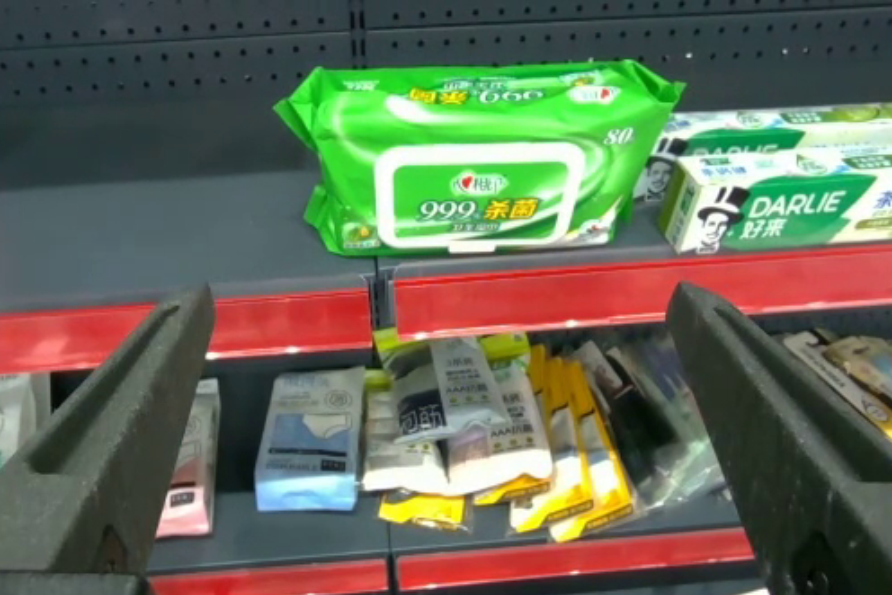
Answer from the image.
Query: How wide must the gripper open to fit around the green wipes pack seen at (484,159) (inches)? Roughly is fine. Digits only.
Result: 4
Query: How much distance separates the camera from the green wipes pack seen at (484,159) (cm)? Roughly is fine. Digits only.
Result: 27
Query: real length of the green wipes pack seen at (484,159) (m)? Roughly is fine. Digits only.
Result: 0.15
